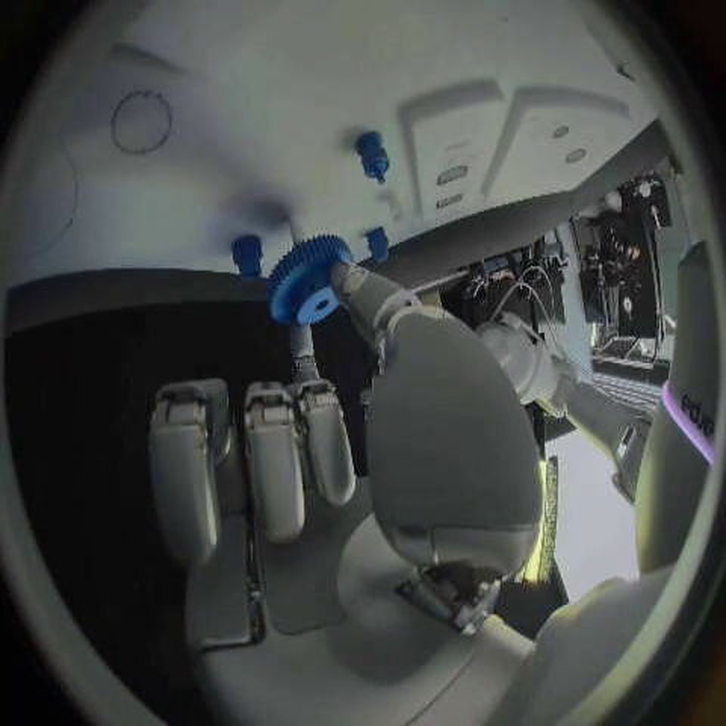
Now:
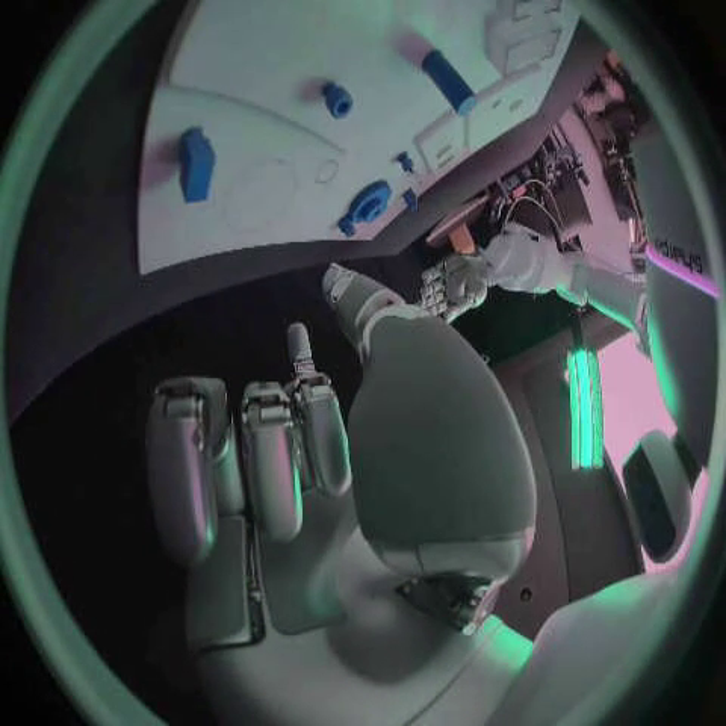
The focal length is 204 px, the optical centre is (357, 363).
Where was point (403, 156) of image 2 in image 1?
[369, 140]
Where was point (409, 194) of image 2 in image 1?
[377, 236]
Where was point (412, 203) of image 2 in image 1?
[379, 252]
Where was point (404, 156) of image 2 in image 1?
[373, 141]
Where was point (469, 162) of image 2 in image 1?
[474, 221]
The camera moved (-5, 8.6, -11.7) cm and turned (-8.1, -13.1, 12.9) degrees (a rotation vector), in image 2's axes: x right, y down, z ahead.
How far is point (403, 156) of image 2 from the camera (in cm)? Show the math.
Same point in image 1: (369, 140)
Lens distortion: too large to triangulate
Estimated depth ≈ 18.1 cm
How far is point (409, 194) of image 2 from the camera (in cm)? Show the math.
Same point in image 1: (377, 236)
Lens distortion: too large to triangulate
Estimated depth ≈ 27.7 cm
